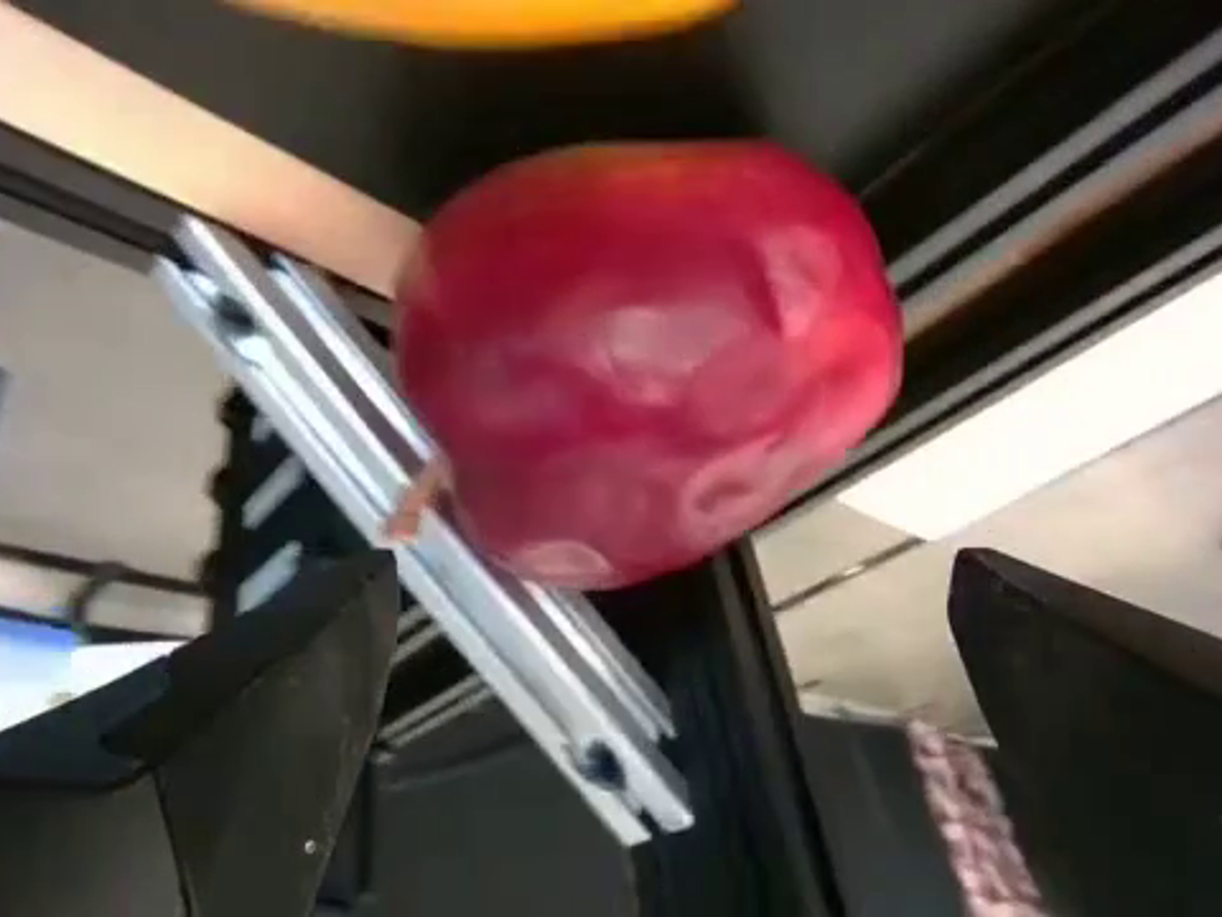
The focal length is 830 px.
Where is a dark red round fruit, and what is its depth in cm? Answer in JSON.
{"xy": [653, 352], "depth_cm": 11.7}
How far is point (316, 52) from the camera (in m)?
0.131
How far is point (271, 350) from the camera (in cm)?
16.1
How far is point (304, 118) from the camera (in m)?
0.140
